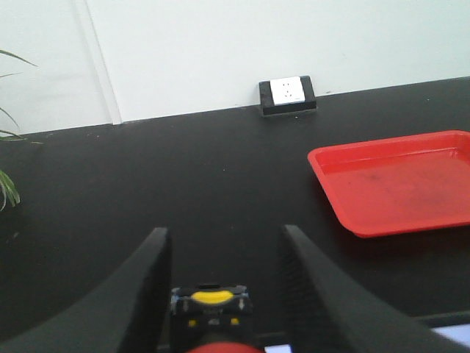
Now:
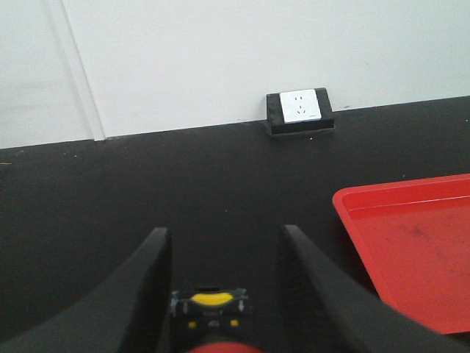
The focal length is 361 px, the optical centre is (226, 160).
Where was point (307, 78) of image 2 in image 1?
[293, 67]
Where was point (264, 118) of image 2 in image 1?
[258, 102]
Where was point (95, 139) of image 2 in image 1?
[113, 123]
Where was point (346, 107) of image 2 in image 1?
[328, 93]
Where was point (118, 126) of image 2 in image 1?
[133, 112]
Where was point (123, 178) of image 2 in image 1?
[139, 150]
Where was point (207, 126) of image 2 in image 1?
[209, 111]
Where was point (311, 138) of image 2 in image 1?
[296, 117]
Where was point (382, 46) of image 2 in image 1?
[356, 39]
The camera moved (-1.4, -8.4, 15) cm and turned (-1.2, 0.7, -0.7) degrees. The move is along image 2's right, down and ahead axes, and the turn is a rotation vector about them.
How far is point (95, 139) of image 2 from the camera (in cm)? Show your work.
Same point in image 1: (113, 123)
Lens distortion: small
Corrected for the turn = (113, 123) rotated by (1.2, -0.7, 0.7) degrees = (108, 114)
Disparity in y = 114 - 139 = -25 px
Pixels from centre = 114 - 160 = -46 px
Depth = (focal length * move down - pixels from centre * move ahead) / disparity = (361 * (-8.4) - (-46) * 15) / (-25) = (-3032.4 - (-690)) / (-25) = -2342.4 / (-25) = 93.7 cm
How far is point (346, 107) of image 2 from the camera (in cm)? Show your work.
Same point in image 1: (328, 93)
Lens distortion: small
Corrected for the turn = (328, 93) rotated by (1.2, -0.7, 0.7) degrees = (325, 87)
Disparity in x = 325 - 346 = -21 px
Pixels from centre = 325 - 226 = 99 px
Depth = (focal length * move right - pixels from centre * move ahead) / disparity = (361 * (-1.4) - 99 * 15) / (-21) = (-505.4 - 1485) / (-21) = -1990.4 / (-21) = 94.8 cm
